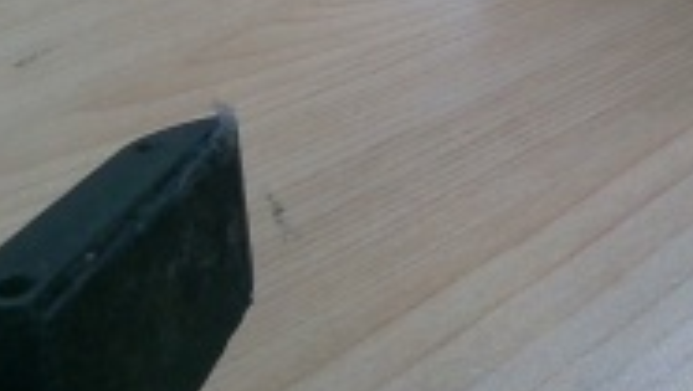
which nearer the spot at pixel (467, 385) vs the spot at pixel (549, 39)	the spot at pixel (467, 385)
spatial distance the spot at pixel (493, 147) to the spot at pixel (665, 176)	4.3 centimetres
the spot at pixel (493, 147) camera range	20.2 centimetres
